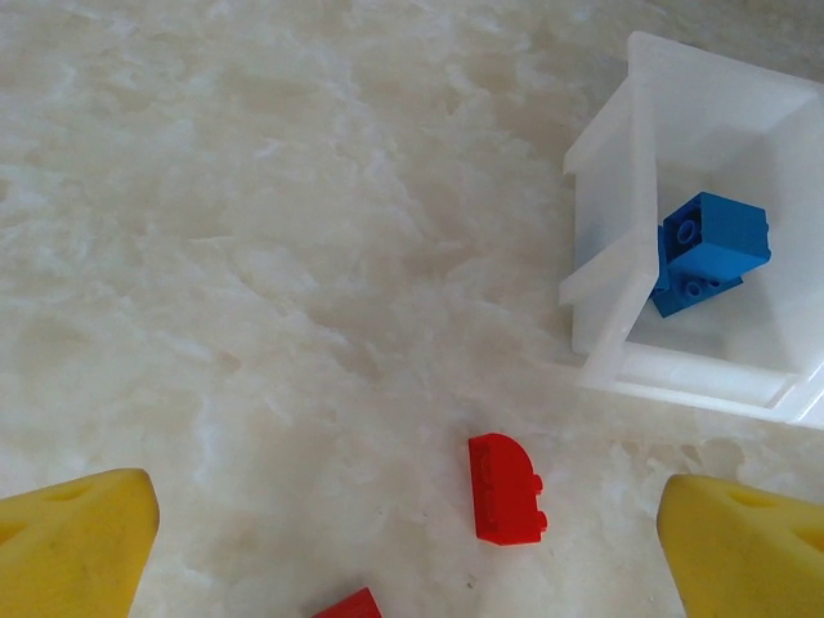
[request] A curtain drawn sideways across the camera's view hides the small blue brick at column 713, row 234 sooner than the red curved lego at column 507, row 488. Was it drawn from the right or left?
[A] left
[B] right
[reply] [B]
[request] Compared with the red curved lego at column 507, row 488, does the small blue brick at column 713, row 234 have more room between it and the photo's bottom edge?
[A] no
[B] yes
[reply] [B]
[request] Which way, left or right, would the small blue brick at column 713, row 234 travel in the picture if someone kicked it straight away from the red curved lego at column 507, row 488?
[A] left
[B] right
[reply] [B]
